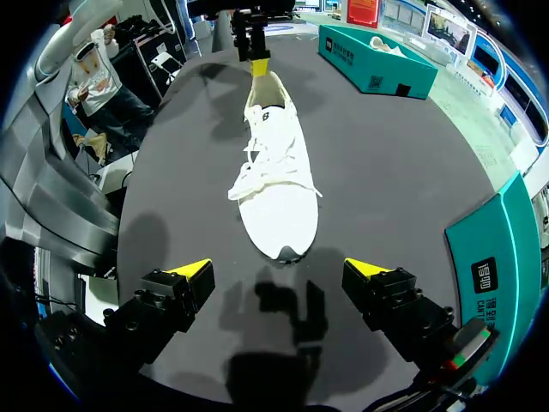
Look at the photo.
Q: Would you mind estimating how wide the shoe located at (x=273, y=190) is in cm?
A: about 8.9 centimetres
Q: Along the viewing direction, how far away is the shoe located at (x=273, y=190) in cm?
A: about 19.9 centimetres
